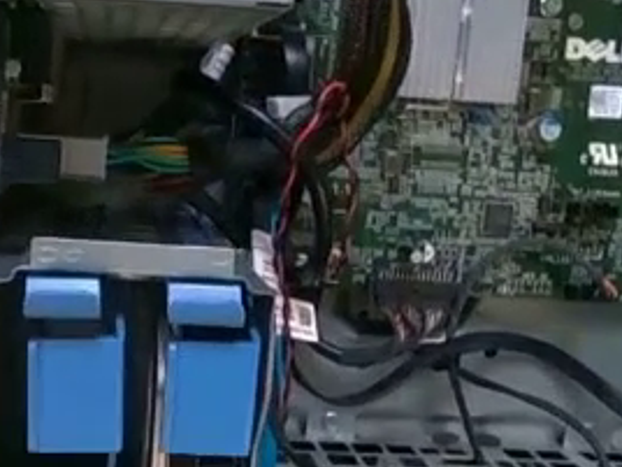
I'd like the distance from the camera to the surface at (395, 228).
35cm
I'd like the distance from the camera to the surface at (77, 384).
19cm
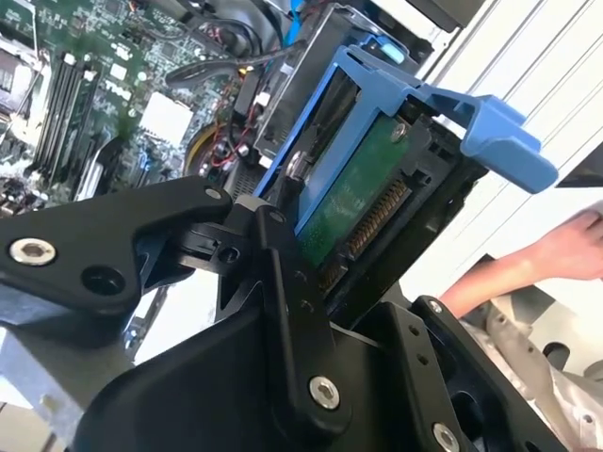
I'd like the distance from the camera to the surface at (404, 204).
10cm
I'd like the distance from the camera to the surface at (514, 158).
8cm
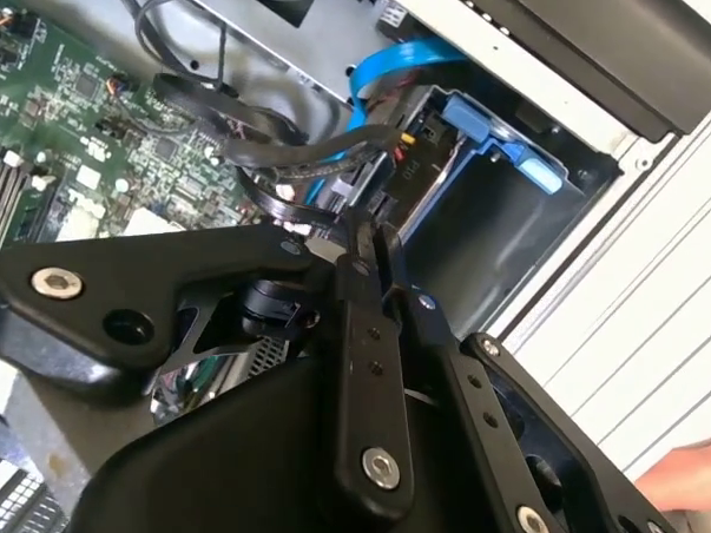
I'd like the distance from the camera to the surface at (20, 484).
34cm
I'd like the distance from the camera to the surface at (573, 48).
14cm
